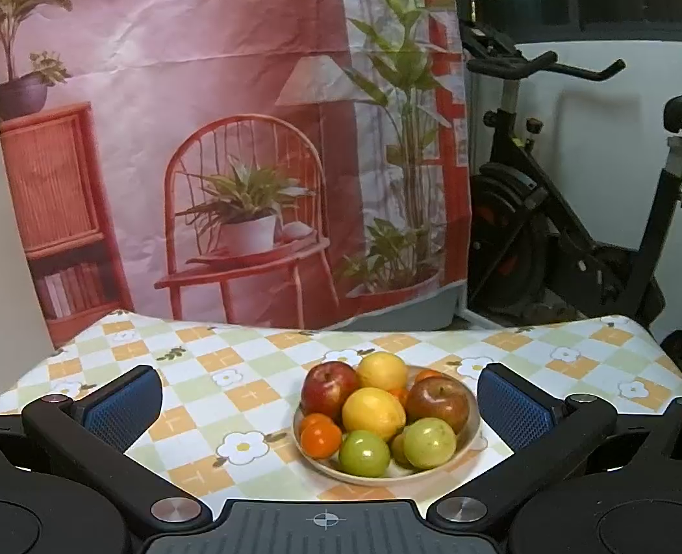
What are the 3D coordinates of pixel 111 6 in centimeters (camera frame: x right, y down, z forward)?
(-48.2, -56.8, 82.5)

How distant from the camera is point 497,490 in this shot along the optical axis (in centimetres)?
6.3

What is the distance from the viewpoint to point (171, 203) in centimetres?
102.5

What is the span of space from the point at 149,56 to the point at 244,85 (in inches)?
9.16

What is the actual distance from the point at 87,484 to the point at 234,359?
61.7cm

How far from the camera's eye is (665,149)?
45.78 inches

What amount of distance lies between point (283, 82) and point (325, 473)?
0.916 meters

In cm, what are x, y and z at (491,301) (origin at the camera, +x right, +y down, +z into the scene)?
(51.5, 8.5, 160.8)

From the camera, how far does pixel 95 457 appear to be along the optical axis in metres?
0.066

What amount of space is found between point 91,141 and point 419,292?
3.318ft

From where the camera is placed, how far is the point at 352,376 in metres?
0.500

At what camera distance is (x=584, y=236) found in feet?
3.786

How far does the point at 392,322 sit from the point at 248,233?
1.803 ft

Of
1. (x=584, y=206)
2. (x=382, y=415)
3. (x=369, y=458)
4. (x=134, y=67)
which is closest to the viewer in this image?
(x=369, y=458)

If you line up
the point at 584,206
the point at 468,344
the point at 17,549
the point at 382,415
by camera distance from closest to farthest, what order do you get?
the point at 17,549 → the point at 382,415 → the point at 468,344 → the point at 584,206

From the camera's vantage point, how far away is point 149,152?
3.170ft

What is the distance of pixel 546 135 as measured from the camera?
5.115 feet

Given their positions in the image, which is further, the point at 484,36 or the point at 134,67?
the point at 484,36

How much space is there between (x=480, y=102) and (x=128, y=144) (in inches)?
42.17

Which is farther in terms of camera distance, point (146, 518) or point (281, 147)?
point (281, 147)

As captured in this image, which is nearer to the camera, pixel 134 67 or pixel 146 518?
pixel 146 518

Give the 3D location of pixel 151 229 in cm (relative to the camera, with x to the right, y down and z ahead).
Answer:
(-42.0, -10.3, 101.8)

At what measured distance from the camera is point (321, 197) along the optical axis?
1.220 meters
